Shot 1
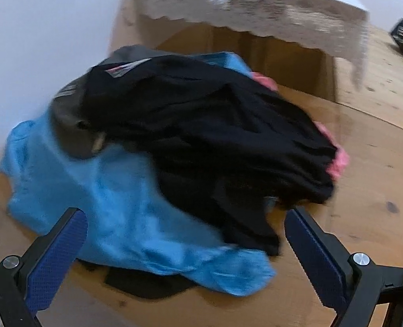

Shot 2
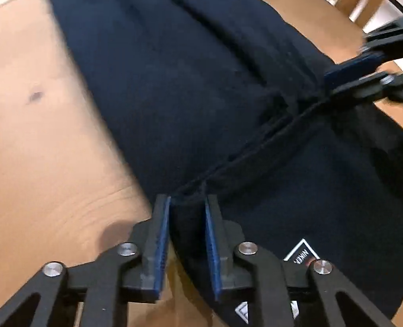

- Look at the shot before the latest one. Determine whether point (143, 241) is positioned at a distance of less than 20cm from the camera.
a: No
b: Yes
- a
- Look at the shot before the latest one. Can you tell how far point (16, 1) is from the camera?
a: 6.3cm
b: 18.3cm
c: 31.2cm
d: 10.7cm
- c
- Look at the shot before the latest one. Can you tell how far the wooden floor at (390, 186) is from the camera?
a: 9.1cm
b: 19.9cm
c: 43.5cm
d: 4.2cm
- c
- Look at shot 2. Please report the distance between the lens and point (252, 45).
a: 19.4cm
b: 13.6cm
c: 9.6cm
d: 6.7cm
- a
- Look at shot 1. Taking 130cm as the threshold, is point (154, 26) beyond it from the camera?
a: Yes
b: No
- b
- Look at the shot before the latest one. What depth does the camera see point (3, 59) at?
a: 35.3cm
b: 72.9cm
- a
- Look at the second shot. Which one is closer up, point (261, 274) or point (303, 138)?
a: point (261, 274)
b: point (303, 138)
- a
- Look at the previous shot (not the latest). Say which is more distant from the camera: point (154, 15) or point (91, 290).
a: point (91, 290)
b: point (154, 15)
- b
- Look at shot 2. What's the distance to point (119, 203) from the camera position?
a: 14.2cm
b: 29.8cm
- a
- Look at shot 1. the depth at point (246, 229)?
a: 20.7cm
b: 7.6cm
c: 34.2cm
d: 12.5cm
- c
